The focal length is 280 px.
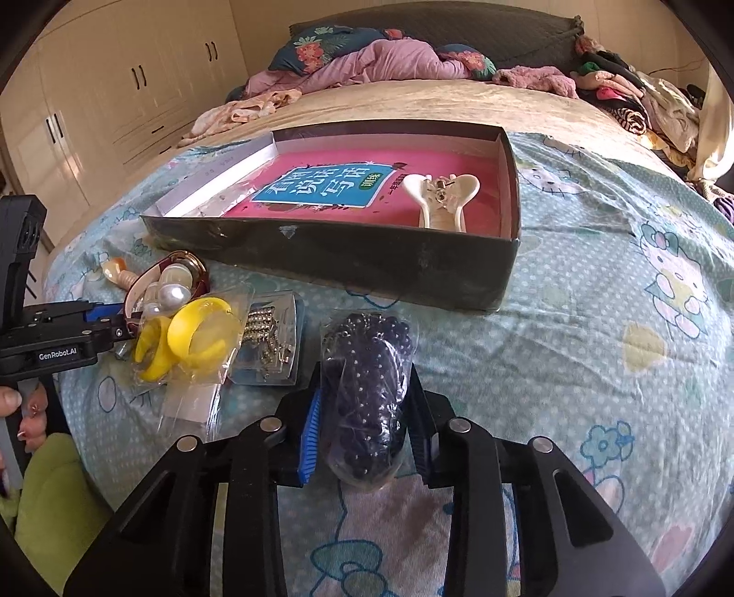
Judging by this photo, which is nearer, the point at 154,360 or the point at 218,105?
the point at 154,360

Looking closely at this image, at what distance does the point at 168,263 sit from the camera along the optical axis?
16.9 centimetres

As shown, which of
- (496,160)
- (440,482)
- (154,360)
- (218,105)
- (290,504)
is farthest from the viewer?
(218,105)

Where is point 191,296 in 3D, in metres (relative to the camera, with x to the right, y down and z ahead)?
(-0.113, -0.003, 0.160)

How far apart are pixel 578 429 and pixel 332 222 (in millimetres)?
138

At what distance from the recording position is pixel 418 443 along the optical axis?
80 millimetres

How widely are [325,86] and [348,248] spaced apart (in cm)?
152.0

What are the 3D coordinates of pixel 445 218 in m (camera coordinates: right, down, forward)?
(0.037, -0.039, 0.123)

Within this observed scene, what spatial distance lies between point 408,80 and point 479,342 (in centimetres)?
139.9

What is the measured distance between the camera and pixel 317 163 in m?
0.288

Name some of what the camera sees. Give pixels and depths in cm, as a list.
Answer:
- dark tray box (349, 257): 13.4 cm

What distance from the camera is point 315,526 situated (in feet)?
0.262

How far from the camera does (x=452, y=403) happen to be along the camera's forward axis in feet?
0.349

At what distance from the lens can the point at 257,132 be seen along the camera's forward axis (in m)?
0.538

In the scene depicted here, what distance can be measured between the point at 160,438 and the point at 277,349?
8.6 centimetres

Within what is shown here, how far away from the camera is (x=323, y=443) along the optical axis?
0.093 m

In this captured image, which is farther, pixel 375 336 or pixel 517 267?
pixel 517 267

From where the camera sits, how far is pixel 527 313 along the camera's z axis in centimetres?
12.0
